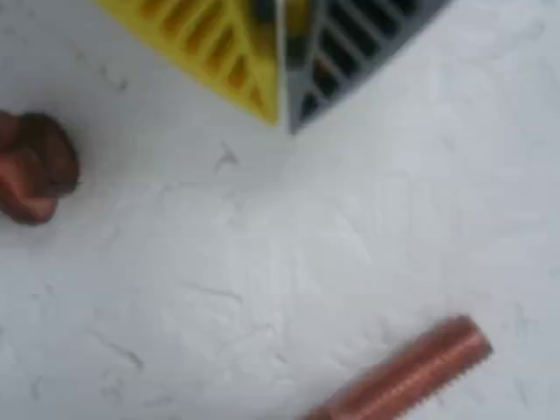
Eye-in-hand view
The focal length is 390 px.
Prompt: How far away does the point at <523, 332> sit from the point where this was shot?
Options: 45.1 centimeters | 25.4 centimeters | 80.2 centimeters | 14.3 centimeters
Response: 14.3 centimeters

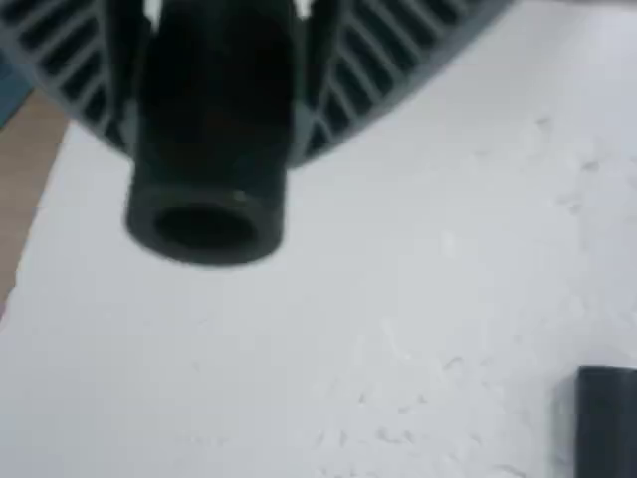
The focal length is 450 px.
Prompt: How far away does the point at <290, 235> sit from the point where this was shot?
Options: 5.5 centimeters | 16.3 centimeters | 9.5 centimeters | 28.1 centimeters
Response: 28.1 centimeters

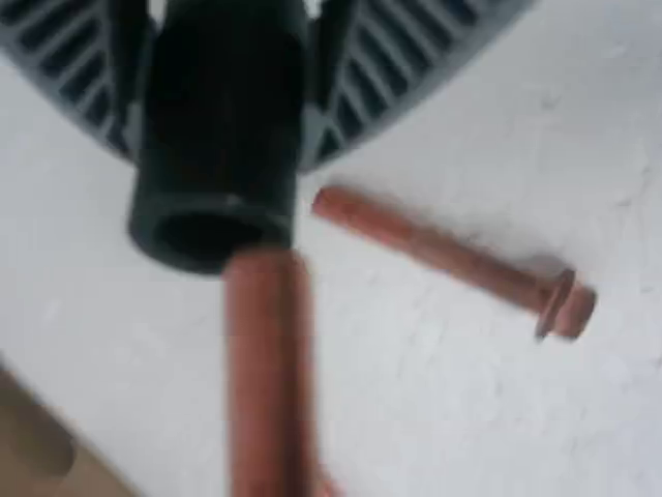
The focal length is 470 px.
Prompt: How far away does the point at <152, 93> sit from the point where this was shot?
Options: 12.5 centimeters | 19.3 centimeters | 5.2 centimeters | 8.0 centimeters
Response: 8.0 centimeters

